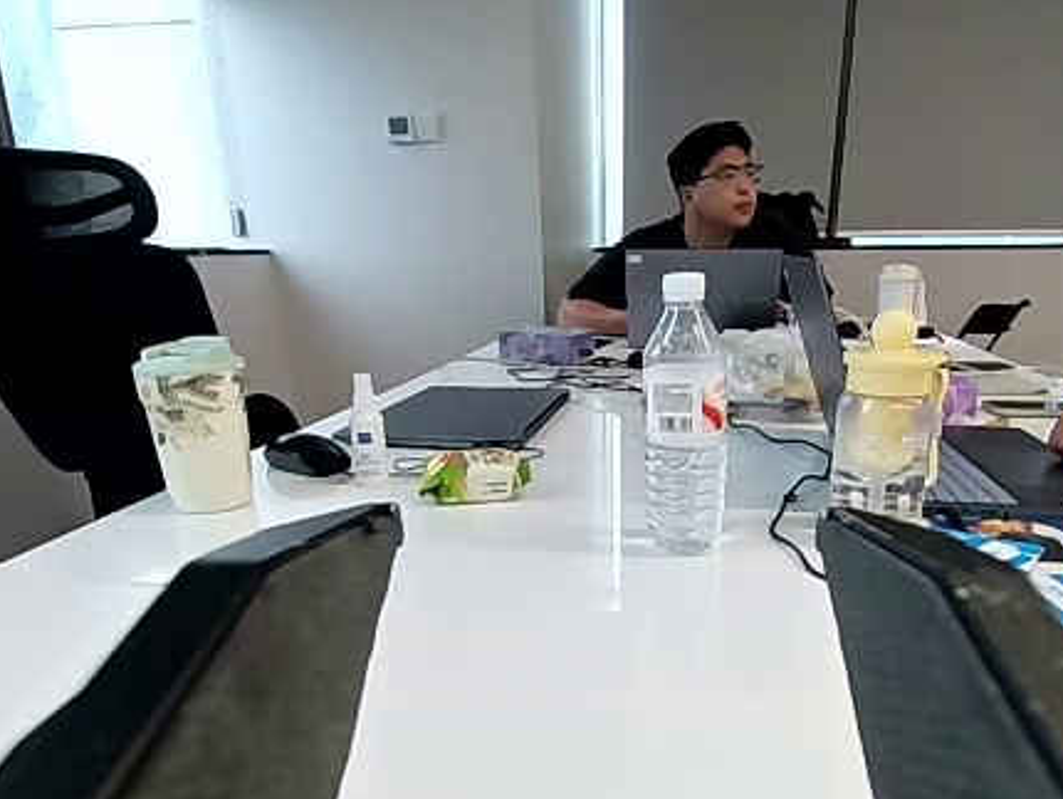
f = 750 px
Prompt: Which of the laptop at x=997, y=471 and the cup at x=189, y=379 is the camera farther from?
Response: the laptop

